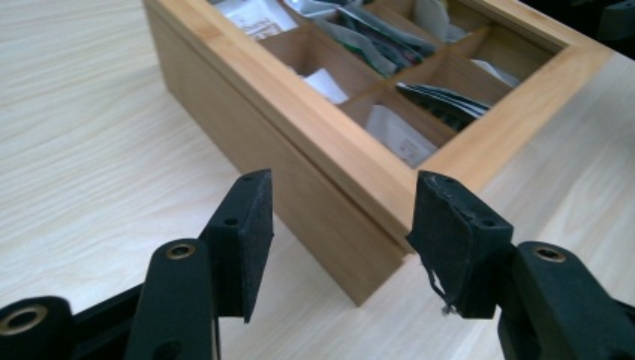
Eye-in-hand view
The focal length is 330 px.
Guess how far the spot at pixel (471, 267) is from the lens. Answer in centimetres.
The camera is 7.4 cm from the spot at pixel (471, 267).
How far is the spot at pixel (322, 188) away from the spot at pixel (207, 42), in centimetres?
Around 9.7 cm, point to point.
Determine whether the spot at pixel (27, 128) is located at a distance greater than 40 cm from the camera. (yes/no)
No
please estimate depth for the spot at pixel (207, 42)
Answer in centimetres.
Its depth is about 16.8 cm.
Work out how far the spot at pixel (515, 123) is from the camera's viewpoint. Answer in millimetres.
Maybe 161 mm.
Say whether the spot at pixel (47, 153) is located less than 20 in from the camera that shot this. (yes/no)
Yes
